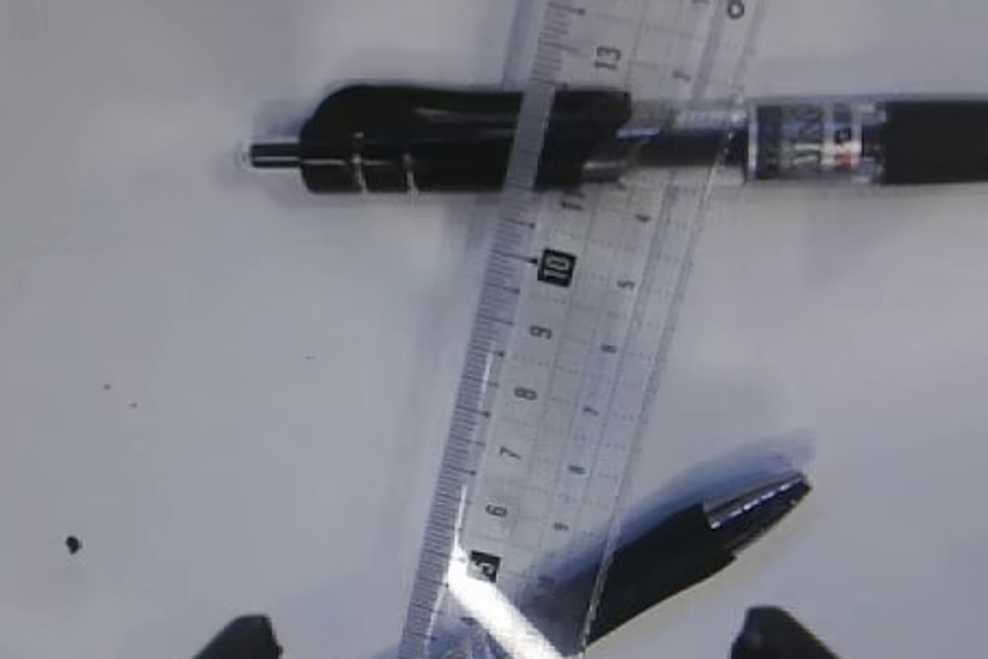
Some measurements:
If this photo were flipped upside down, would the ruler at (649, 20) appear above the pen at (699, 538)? No
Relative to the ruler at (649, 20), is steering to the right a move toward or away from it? Toward
